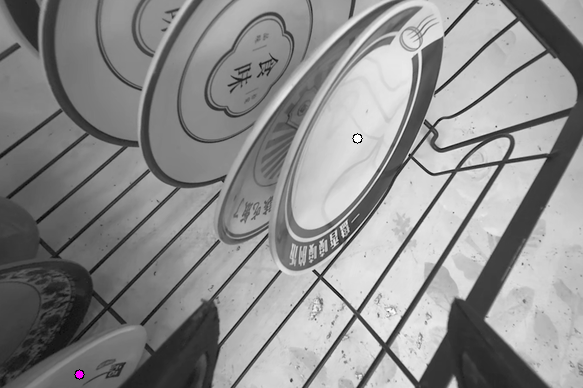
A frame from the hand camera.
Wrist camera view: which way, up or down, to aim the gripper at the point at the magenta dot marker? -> down
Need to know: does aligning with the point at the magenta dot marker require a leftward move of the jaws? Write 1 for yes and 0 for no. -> 1
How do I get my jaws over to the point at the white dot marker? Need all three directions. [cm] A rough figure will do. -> right by 2 centimeters, up by 1 centimeter and forward by 12 centimeters
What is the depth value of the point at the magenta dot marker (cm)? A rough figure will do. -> 13 centimeters
